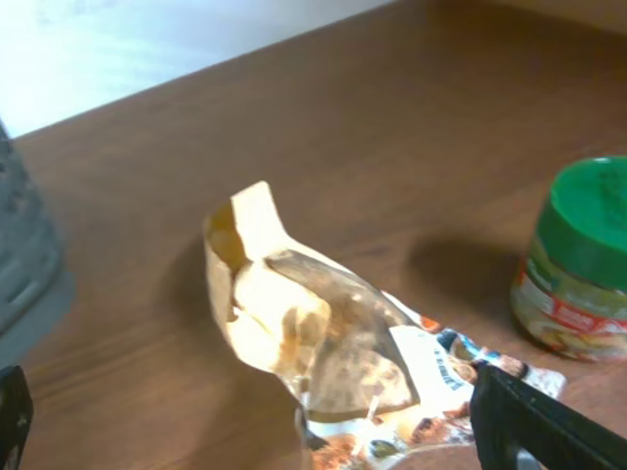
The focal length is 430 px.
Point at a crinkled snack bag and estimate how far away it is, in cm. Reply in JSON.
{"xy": [376, 367], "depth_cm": 19.2}
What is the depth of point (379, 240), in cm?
30.6
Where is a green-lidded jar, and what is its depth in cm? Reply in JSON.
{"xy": [593, 293], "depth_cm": 18.6}
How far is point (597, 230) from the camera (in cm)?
17.6
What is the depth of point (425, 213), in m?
0.317
